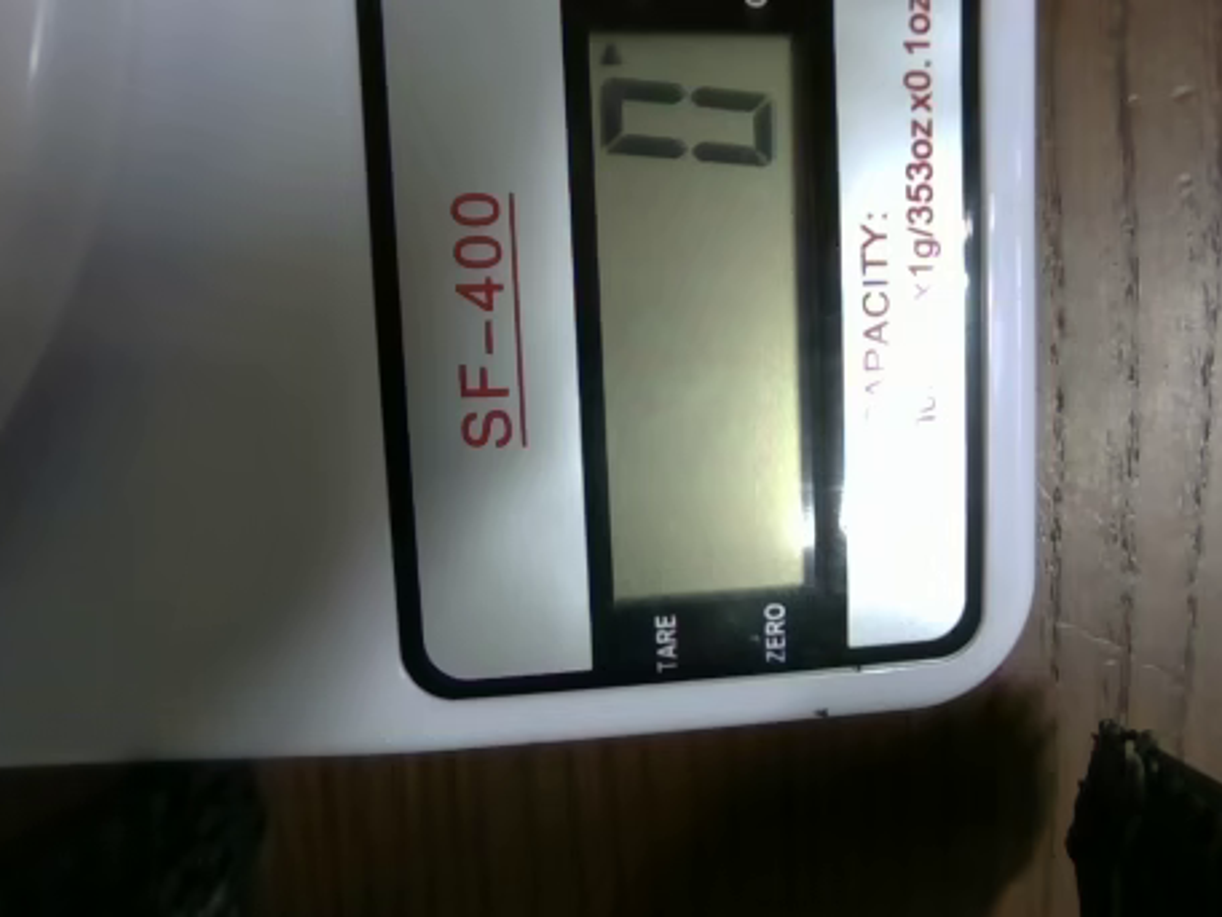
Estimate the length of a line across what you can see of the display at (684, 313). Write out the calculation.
True size ≈ 2.0 cm
Opposite edges: (602, 317), (800, 308)
Size in the image = √((800 - 602)² + (317 - 308)²) = 198 px
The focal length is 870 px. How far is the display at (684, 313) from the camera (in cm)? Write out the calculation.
Depth = focal length × true size / size in the image = 870 × 2.0 / 198 = 8.8 cm
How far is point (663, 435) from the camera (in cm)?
8.6
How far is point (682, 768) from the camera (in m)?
0.106
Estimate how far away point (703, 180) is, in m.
0.084
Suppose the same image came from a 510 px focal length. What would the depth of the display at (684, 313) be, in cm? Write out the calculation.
Depth = focal length × true size / size in the image = 510 × 2.0 / 198 = 5.2 cm
